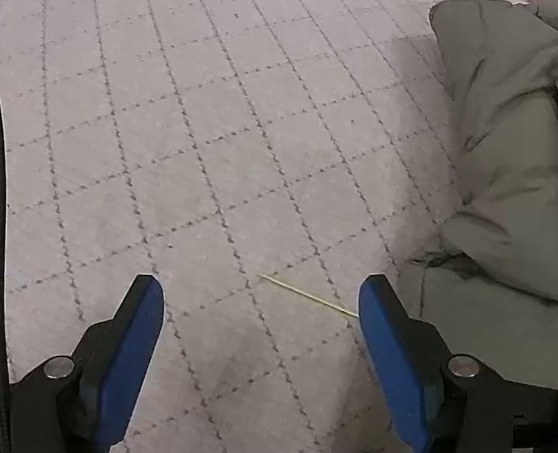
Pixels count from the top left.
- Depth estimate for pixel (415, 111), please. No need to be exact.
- 0.24 metres.
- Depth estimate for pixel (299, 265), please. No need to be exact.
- 0.18 metres.
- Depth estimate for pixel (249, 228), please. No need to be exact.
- 0.18 metres.
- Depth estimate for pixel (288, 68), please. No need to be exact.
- 0.23 metres.
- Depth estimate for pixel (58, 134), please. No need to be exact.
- 0.18 metres.
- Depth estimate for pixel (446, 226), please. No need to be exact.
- 0.17 metres.
